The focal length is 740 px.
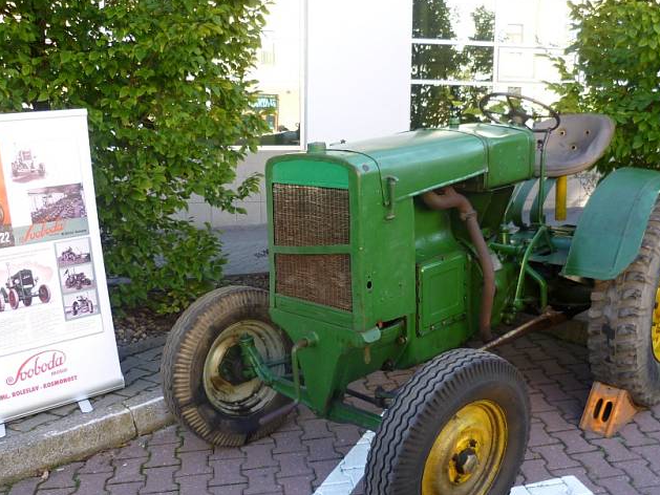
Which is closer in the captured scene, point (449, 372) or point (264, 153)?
point (449, 372)

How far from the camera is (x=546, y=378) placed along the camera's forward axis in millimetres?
4410

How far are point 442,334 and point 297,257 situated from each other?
0.75 m

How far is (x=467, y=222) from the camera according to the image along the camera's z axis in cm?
329

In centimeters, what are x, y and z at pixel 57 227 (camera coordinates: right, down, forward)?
(-141, -11, 387)

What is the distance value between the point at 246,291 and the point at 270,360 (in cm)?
39

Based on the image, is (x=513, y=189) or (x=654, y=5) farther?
(x=654, y=5)

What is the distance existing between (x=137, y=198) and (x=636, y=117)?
339cm

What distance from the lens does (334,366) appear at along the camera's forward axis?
3.03m

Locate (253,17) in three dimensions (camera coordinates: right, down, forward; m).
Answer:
(-0.48, -1.44, 4.67)

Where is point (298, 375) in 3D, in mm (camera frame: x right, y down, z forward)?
(-133, 547, 3135)

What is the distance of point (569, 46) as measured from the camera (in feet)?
18.2

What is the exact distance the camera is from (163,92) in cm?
459

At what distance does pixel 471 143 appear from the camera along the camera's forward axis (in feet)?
10.9

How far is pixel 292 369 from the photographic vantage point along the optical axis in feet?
11.1

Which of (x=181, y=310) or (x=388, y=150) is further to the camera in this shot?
(x=181, y=310)

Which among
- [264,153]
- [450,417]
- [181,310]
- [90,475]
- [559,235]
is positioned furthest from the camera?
[264,153]

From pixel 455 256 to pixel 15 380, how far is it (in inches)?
88.4

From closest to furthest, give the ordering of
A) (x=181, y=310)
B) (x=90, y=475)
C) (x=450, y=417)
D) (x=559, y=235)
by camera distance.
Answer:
(x=450, y=417)
(x=90, y=475)
(x=559, y=235)
(x=181, y=310)

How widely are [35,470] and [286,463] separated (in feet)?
3.87

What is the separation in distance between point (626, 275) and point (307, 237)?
1.60 meters

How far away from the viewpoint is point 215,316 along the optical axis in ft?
11.3

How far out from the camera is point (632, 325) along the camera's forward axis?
11.3 ft
